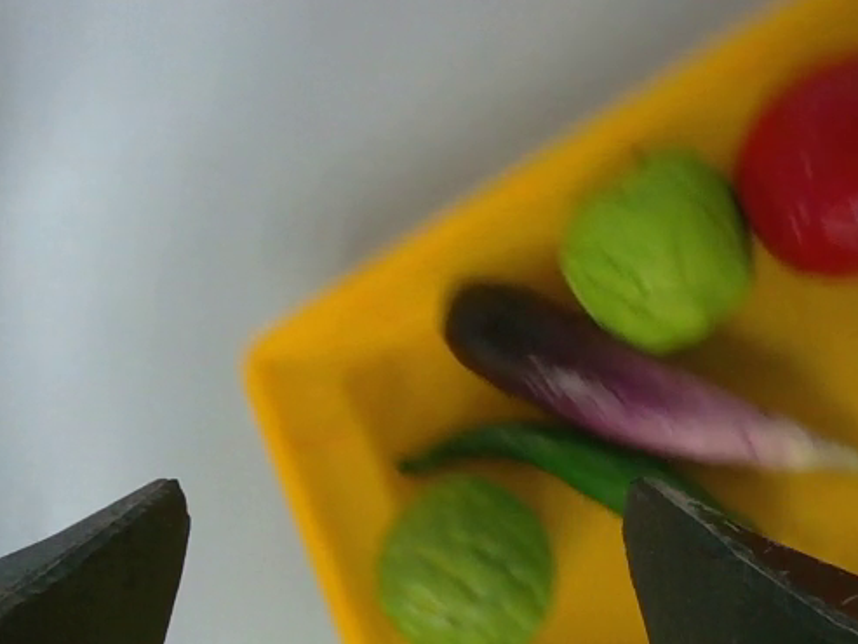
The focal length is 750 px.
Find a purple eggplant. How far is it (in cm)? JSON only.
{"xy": [536, 347], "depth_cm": 29.5}
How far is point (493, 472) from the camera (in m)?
0.341
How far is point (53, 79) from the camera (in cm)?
48.3
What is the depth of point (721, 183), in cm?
26.2
